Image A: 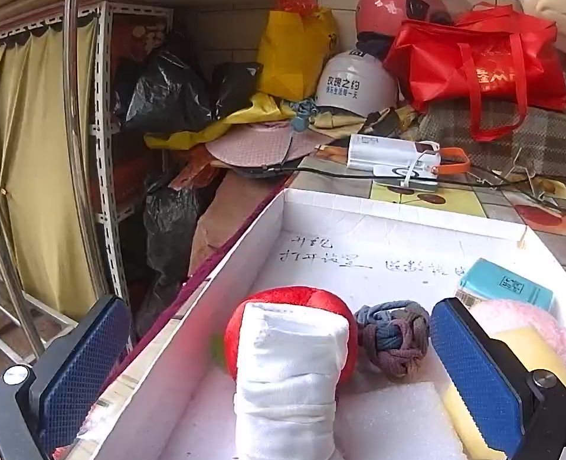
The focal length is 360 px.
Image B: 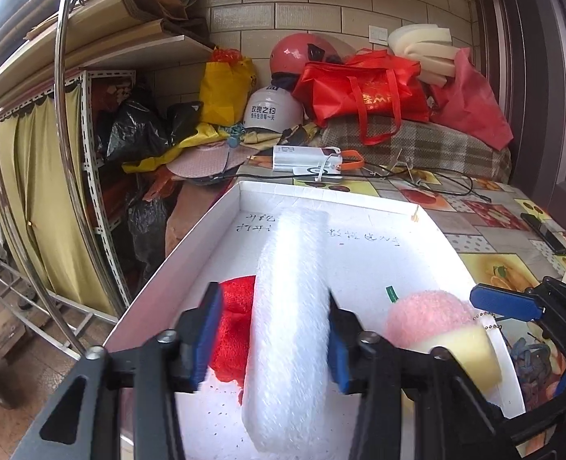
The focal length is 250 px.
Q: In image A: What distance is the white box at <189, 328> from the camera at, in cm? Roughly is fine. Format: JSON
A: {"value_cm": 18}
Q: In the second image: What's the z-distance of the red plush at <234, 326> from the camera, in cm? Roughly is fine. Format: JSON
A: {"value_cm": 12}
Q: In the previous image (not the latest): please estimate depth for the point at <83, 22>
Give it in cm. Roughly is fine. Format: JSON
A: {"value_cm": 71}
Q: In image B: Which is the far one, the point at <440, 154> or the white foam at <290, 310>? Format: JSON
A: {"value": "point at <440, 154>"}
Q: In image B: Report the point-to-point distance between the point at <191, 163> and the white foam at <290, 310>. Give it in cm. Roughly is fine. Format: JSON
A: {"value_cm": 76}
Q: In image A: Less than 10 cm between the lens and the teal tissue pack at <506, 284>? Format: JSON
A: {"value": false}
